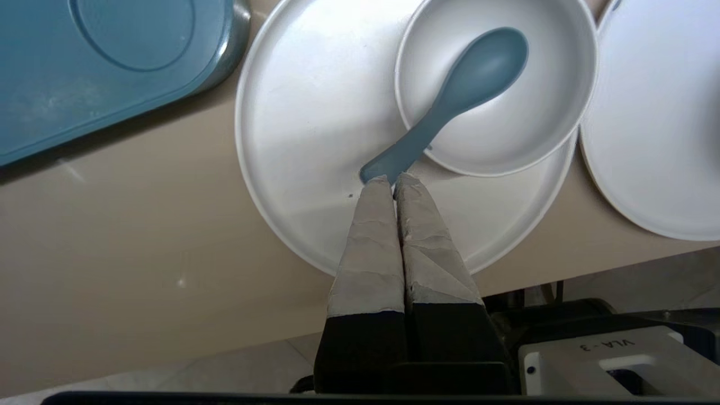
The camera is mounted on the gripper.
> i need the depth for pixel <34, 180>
27.0cm
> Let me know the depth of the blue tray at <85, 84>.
22.5cm
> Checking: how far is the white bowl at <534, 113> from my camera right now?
23.4cm
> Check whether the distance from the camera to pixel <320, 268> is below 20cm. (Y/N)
N
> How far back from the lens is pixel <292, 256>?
29.1cm
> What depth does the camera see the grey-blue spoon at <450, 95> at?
22.8cm
